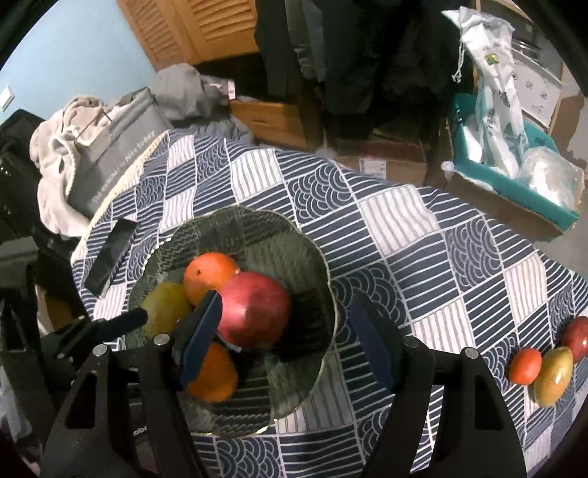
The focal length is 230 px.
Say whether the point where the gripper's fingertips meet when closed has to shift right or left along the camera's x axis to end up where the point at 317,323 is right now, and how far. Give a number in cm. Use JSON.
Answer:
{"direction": "right", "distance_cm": 3.2}

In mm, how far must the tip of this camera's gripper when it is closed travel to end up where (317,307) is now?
102

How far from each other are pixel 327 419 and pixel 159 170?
0.490 metres

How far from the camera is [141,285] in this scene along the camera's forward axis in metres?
0.248

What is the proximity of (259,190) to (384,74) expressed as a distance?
0.409 m

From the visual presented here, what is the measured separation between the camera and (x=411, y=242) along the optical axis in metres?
0.210

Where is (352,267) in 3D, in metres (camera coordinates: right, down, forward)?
(0.070, 0.031, 0.226)

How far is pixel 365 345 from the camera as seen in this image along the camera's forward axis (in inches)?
3.44

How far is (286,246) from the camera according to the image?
0.259m

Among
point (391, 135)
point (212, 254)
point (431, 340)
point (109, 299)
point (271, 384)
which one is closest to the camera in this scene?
point (431, 340)

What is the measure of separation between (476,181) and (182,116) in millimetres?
839

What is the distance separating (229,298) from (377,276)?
0.461 feet

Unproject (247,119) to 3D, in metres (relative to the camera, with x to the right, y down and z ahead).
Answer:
(-0.148, -0.474, 0.815)

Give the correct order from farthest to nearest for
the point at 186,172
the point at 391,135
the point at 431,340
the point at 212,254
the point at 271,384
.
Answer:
the point at 391,135 > the point at 186,172 > the point at 212,254 > the point at 271,384 > the point at 431,340

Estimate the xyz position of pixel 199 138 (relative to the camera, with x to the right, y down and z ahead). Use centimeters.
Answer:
(-16.9, -19.7, 39.7)

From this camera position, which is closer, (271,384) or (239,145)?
(271,384)

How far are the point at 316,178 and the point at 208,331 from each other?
239 mm

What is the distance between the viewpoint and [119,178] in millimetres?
422

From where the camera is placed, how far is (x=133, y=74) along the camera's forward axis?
27.09 inches

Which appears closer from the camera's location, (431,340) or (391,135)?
(431,340)

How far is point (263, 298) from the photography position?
6.89 inches

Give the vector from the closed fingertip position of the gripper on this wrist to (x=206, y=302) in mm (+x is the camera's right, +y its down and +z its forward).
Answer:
(-38, -6, -30)

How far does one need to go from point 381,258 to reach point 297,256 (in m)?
0.091

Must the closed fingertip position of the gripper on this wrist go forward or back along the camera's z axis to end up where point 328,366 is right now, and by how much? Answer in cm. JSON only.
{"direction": "forward", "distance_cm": 4.8}

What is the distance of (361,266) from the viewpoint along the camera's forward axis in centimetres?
22.2

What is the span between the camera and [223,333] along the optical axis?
171mm

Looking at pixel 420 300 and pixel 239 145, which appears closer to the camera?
pixel 420 300
